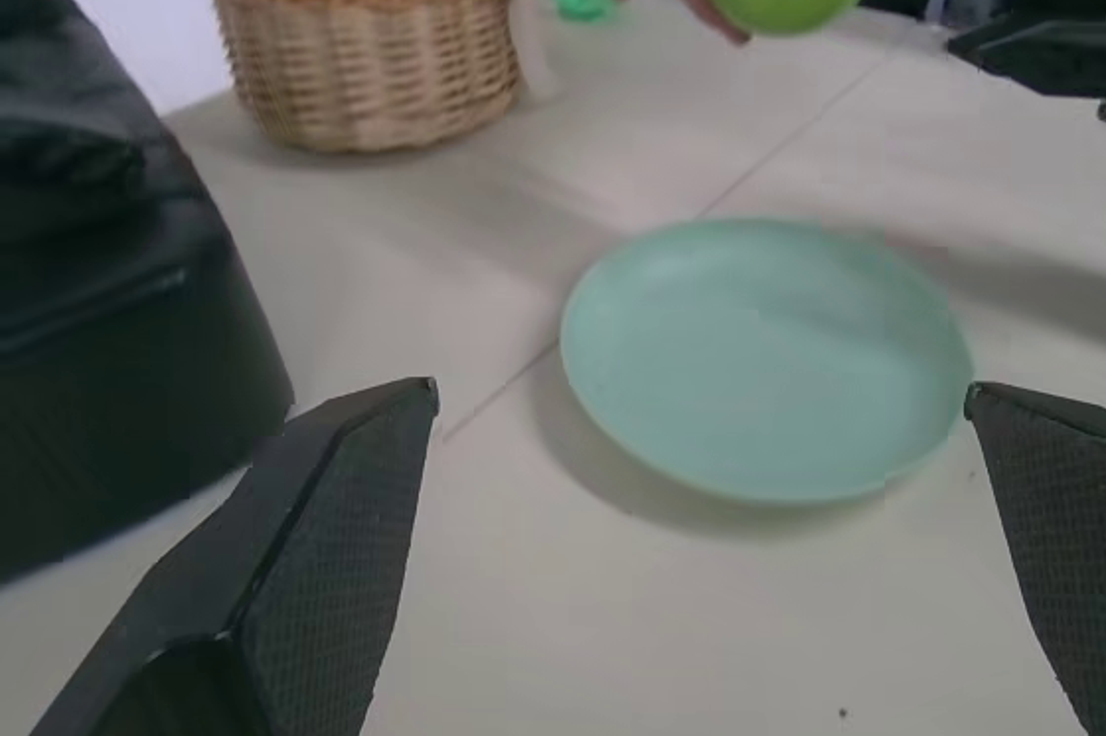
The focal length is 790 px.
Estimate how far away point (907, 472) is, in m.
0.305
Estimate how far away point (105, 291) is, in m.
0.265
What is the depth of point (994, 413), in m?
0.094
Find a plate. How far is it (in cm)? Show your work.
Location: (775, 362)
Opposite edges: (563, 362), (970, 362)
Span in the image = 970 - 563 = 407 px
Actual span: about 18.2 cm
Depth = focal length * actual span / span in the image = 790 * 18.2 / 407 = 35.3 cm
